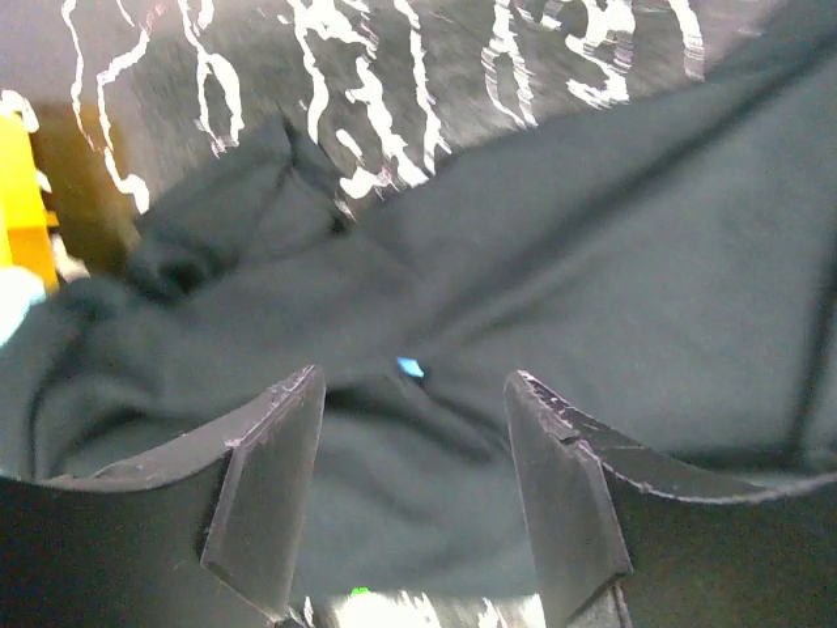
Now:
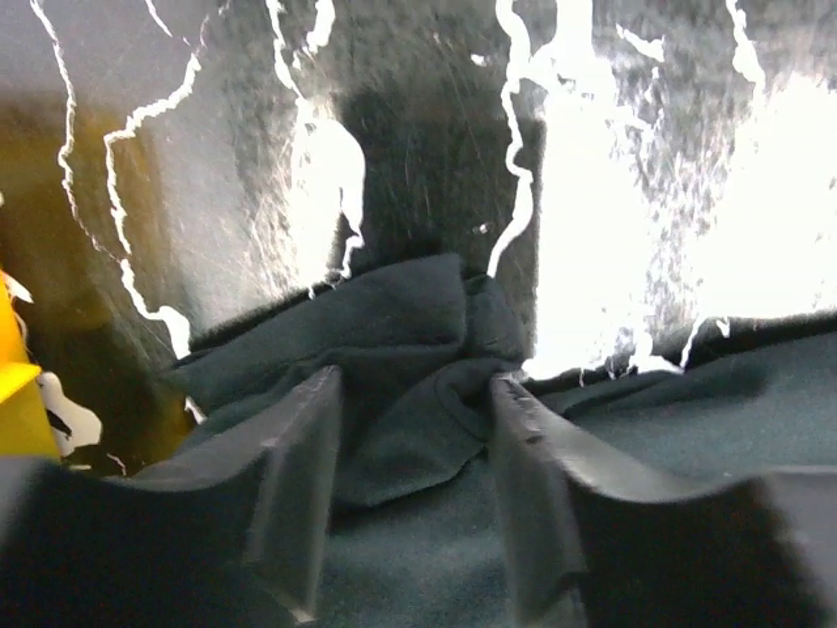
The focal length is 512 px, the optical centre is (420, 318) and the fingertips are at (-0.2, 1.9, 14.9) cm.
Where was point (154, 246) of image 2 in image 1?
[126, 141]
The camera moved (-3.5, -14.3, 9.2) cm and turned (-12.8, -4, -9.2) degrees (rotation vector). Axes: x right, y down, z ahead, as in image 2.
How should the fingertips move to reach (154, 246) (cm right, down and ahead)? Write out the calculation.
Same point in image 1: (126, 141)
Lens distortion: small
Corrected for the turn = (126, 141) rotated by (12.8, 4, 9.2) degrees = (184, -38)
Disparity in y = -38 − 246 = -284 px
Pixels from centre = -38 − 318 = -356 px
Depth = (focal length × move down − pixels from centre × move ahead) ÷ disparity = (512 × (-14.3) − (-356) × 9.2) ÷ (-284) = (-7321.6 − (-3275.2)) ÷ (-284) = -4046.4 ÷ (-284) = 14.2 cm
Right of the camera = (x − centre x) × depth ÷ focal length = (154 − 420) × 14.2 ÷ 512 = -7.4 cm
Down from the camera = (y − centre y) × depth ÷ focal length = (246 − 318) × 14.2 ÷ 512 = -2.0 cm
Offset = (right, down, depth) − fingertips = (-7.4, -2.0, 14.2) − (-0.2, 1.9, 14.9) = (-7.2, -3.9, -0.7) cm
If I closed now, would that point be between the fingertips? no
